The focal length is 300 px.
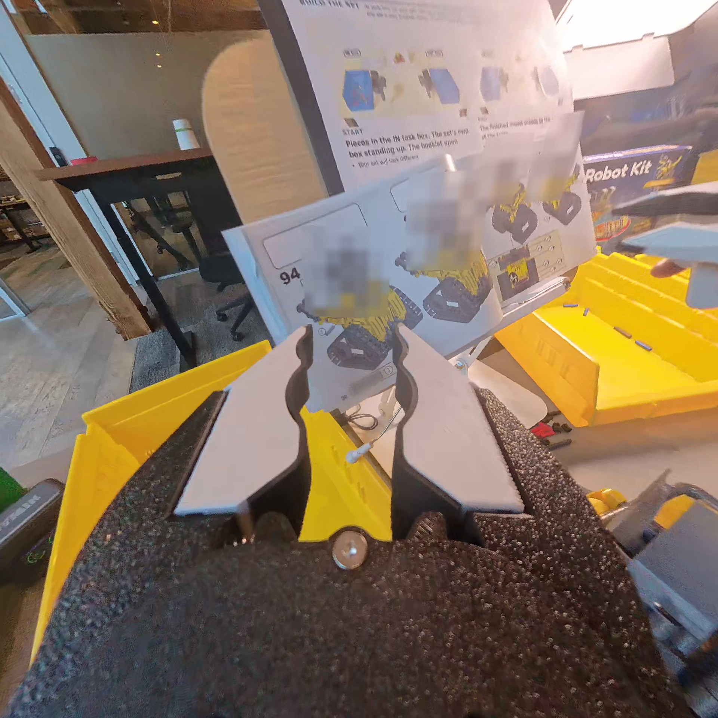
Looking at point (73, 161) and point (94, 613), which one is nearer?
point (94, 613)

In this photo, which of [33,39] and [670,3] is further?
[33,39]

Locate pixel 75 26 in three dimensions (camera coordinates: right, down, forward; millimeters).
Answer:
(-2108, -2472, 2242)

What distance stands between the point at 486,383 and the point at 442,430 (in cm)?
38.4

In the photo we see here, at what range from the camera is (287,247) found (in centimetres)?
17.9

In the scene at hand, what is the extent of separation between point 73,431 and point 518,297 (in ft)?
6.505

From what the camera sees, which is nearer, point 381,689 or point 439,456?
point 381,689

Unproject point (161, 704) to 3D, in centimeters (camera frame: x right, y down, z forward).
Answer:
(-2.4, 4.3, 3.7)

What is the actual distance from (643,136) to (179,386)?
2.649ft

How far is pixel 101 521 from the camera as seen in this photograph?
60 millimetres

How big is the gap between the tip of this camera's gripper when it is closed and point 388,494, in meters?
0.128

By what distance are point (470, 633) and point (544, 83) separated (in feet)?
1.362

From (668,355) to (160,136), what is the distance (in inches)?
147.20

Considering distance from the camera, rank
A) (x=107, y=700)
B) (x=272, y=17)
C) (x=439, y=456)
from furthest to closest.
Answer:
1. (x=272, y=17)
2. (x=439, y=456)
3. (x=107, y=700)

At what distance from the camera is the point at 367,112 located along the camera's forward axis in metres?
0.209

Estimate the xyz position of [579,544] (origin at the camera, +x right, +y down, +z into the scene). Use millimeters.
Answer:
(42, 35, 57)

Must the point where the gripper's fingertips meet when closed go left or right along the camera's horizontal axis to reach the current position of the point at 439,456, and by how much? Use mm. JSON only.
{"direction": "right", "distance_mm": 20}

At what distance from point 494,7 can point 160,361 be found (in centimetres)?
216.0

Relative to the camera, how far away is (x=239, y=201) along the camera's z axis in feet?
0.598

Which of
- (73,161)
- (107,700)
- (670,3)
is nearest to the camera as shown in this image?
(107,700)

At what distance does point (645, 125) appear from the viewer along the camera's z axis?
1.616ft

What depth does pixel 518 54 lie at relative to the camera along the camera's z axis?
0.269 meters

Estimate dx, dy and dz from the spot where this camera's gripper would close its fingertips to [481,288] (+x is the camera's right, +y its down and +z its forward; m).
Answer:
(0.085, -0.035, 0.056)

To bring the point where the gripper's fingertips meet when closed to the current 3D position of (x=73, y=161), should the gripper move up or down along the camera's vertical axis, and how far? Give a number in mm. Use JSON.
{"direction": "up", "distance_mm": 807}

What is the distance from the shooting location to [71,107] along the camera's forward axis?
2386 mm

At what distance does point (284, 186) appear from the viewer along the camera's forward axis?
19.1 centimetres

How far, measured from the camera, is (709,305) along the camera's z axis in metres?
0.203
